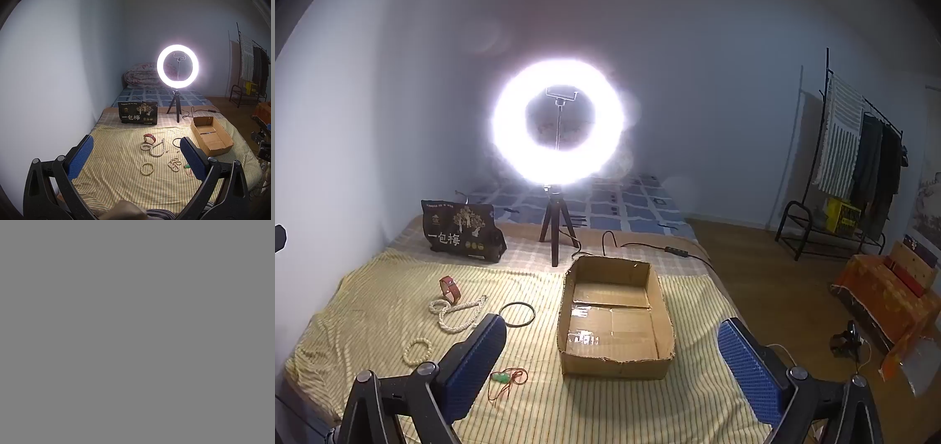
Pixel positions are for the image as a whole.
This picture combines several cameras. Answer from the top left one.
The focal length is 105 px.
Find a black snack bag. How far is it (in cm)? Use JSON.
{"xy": [138, 112], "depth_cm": 63.1}
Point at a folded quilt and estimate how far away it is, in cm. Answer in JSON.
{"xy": [142, 75], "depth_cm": 133.9}
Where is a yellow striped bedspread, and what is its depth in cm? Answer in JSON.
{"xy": [118, 186], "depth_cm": 30.0}
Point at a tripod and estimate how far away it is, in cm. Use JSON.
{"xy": [177, 66], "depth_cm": 55.7}
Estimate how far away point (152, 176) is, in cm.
33.4
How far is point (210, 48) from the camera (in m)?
1.400
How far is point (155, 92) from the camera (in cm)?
123.7
